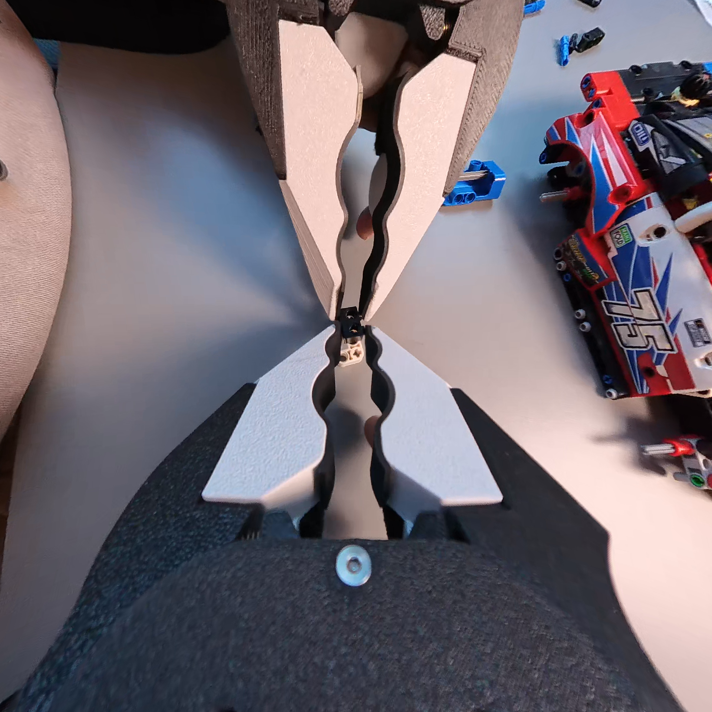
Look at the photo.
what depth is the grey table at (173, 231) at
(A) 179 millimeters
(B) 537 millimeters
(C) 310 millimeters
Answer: A
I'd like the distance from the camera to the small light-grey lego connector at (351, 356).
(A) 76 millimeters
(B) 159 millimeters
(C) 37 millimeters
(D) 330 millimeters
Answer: B
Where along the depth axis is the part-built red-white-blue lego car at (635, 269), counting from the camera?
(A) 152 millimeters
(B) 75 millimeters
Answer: A
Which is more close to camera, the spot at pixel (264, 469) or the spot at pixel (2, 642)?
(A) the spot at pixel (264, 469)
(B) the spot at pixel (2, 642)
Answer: A
